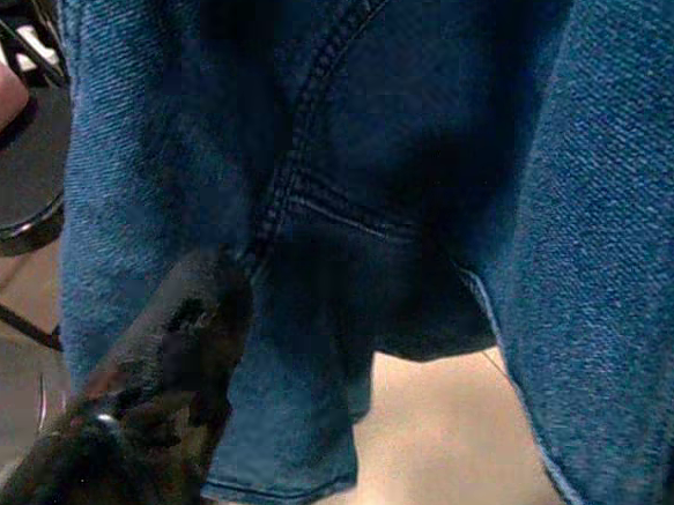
[request] What's the camera depth reading for the surface at <291, 160>?
[reply] About 4.7 inches.
[request] What's the camera depth reading for the surface at <66, 228>?
[reply] About 3.8 inches.
[request] What's the camera depth reading for the surface at <399, 451>?
[reply] About 29.1 inches.
[request] What's the camera depth reading for the surface at <339, 95>?
[reply] About 4.6 inches.
[request] What's the camera depth reading for the surface at <173, 504>?
[reply] About 2.6 inches.
[request] What's the camera depth reading for the surface at <672, 192>?
[reply] About 2.5 inches.
[request] Estimate how far from the lens the surface at <130, 162> is.
[reply] About 3.4 inches.
[request] The surface at <339, 95> from the surface at <173, 504>, distance?
[reply] About 3.7 inches.
